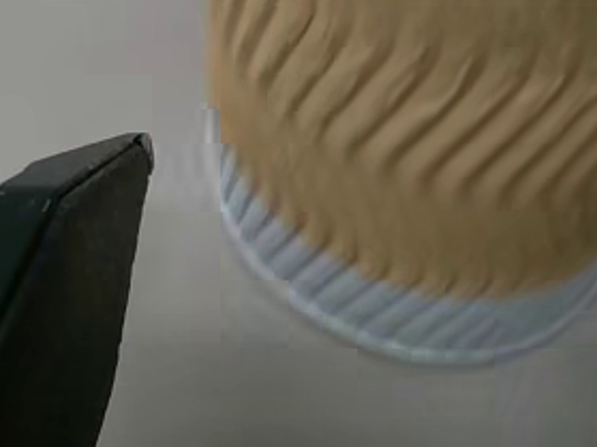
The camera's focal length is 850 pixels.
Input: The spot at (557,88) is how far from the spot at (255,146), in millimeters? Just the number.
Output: 41
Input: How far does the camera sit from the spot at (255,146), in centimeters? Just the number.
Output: 10.5
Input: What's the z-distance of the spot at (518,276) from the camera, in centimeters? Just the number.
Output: 10.7
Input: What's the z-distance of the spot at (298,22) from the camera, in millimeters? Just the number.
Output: 82
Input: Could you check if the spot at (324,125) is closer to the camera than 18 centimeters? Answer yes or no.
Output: yes
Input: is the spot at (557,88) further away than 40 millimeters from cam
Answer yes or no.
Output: yes
